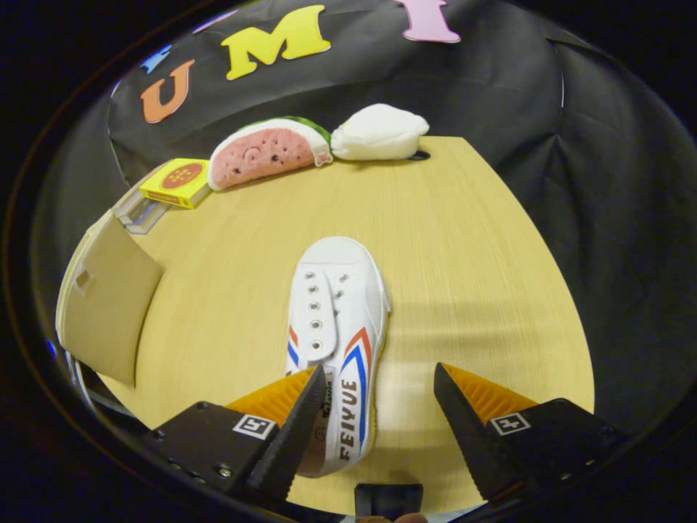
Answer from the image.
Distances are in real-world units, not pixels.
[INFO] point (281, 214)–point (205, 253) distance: 5.8 inches
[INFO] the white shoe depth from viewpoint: 6.2 inches
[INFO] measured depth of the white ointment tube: white ointment tube not found
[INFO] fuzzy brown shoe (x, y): no fuzzy brown shoe in view
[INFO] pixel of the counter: (479, 290)
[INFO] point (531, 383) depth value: 4.7 inches
